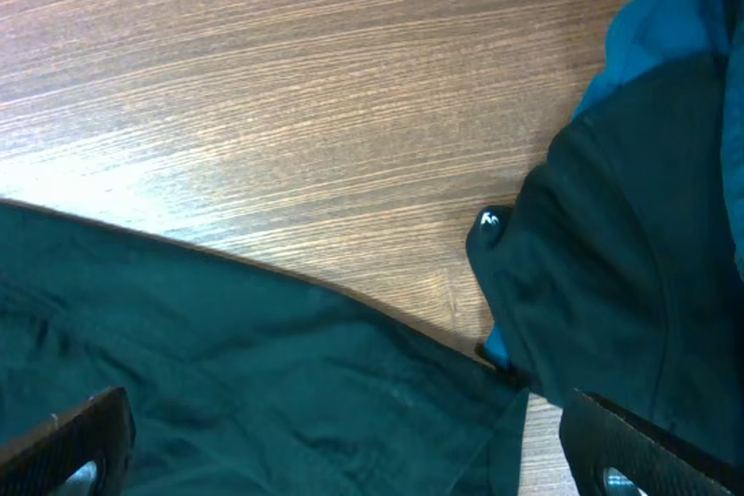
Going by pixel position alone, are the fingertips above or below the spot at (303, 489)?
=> In the frame, the fingertips are above the spot at (303, 489).
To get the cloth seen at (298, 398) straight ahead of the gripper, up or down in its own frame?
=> In the end effector's frame, pointing straight at the cloth seen at (298, 398) requires the gripper to move down.
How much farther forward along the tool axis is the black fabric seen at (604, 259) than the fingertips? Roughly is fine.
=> Looks like 166 mm.
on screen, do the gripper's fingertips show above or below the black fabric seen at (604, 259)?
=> The gripper's fingertips appear below the black fabric seen at (604, 259) in the photo.
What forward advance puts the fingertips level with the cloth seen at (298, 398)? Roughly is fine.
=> It's 158 mm.
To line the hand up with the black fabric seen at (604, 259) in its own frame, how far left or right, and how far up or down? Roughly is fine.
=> The gripper should go 146 mm to the right and 46 mm down.
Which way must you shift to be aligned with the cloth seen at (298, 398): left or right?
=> My answer: left.
